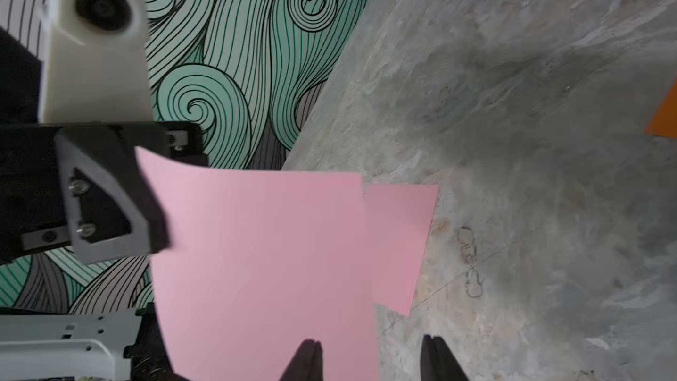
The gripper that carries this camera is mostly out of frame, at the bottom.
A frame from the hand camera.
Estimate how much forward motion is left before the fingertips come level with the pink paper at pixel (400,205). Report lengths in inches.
Approximately 9.2 inches
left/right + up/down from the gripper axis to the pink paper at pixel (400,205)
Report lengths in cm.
3.5 centimeters to the right; 8.7 centimeters down
